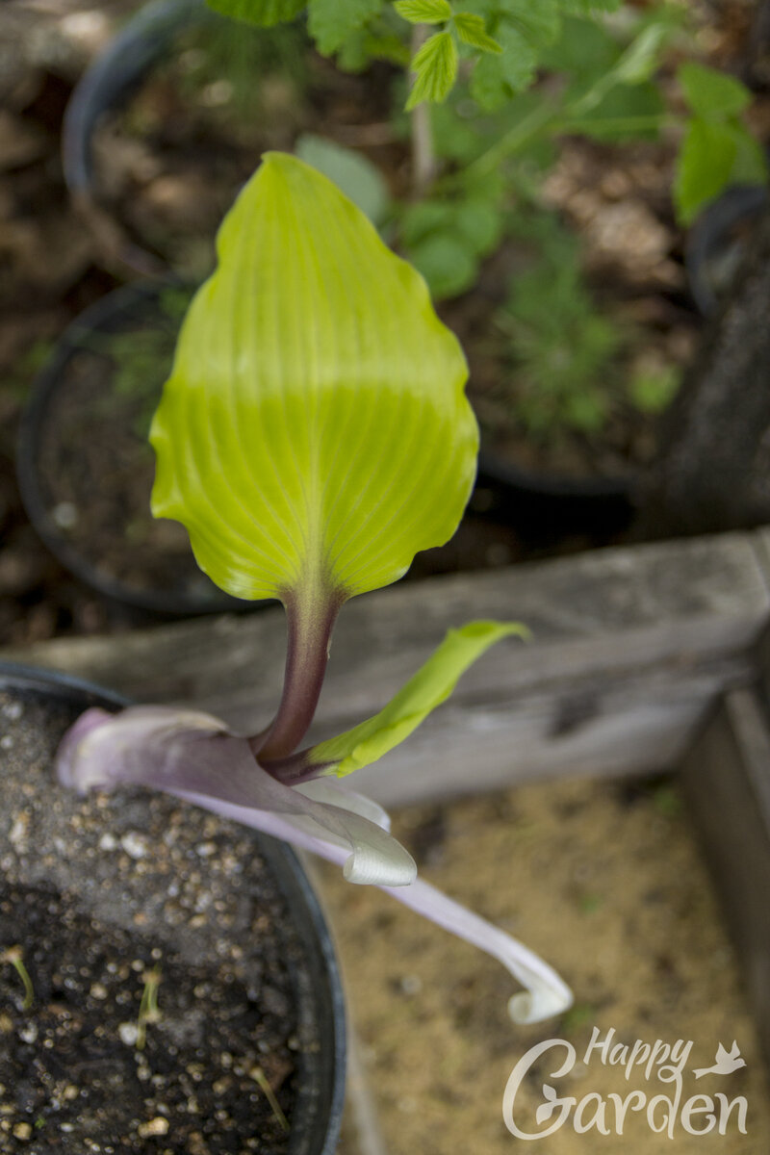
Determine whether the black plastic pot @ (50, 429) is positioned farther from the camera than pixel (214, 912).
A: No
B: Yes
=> B
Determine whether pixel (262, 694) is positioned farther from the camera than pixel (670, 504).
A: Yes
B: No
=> B
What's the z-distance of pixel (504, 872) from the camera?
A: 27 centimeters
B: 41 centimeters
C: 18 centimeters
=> B
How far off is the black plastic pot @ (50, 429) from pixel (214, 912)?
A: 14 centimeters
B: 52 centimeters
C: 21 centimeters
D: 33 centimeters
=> C
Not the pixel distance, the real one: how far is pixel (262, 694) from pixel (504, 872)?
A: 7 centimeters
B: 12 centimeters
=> B
